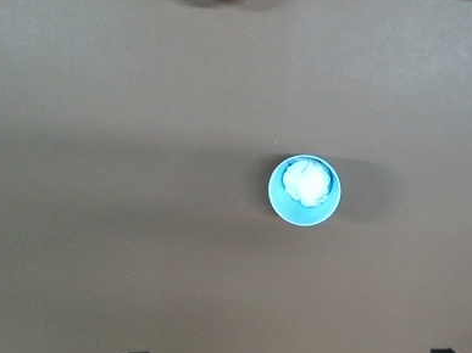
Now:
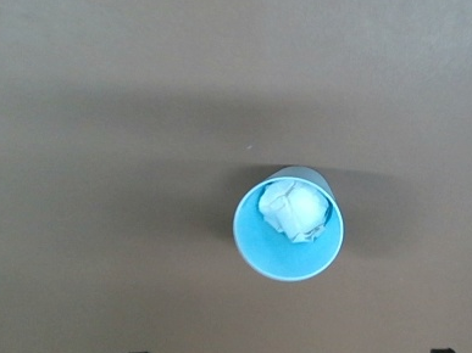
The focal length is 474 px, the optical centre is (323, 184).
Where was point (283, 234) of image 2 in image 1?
[298, 201]
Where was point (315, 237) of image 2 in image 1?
[321, 203]
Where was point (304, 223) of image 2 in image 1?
[313, 192]
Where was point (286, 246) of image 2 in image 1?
[300, 208]
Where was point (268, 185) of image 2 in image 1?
[290, 165]
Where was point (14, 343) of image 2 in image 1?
[94, 286]
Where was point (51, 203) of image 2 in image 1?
[132, 180]
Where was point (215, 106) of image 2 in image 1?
[253, 112]
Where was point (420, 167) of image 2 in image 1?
[394, 157]
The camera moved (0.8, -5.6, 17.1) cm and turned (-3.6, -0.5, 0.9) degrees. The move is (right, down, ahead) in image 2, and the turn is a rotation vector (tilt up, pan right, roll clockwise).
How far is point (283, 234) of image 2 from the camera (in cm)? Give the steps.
Same point in image 1: (298, 201)
Lens distortion: small
Corrected for the turn = (298, 201) rotated by (3.6, 0.5, -0.9) degrees = (302, 172)
Parallax in y = 172 - 234 = -62 px
Pixels from centre = 172 - 184 = -12 px
Depth = (focal length * move down - pixels from centre * move ahead) / parallax = (474 * (-5.6) - (-12) * 17.1) / (-62) = (-2654.4 - (-205.2)) / (-62) = -2449.2 / (-62) = 39.5 cm
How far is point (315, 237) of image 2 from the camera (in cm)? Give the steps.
Same point in image 1: (321, 203)
Lens distortion: small
Corrected for the turn = (321, 203) rotated by (3.6, 0.5, -0.9) degrees = (325, 173)
Parallax in y = 173 - 237 = -64 px
Pixels from centre = 173 - 184 = -11 px
Depth = (focal length * move down - pixels from centre * move ahead) / parallax = (474 * (-5.6) - (-11) * 17.1) / (-64) = (-2654.4 - (-188.1)) / (-64) = -2466.3 / (-64) = 38.5 cm
